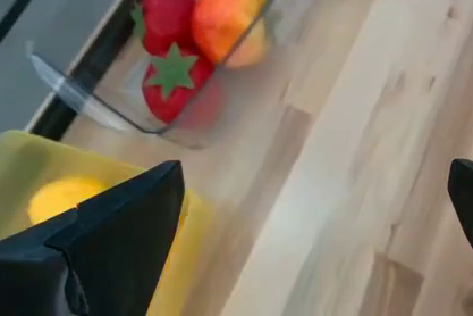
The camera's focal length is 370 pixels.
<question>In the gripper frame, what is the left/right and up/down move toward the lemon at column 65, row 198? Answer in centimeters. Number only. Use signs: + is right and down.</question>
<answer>(-18.9, 11.1)</answer>
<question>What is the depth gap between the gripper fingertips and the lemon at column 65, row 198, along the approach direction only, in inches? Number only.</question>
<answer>6.3</answer>
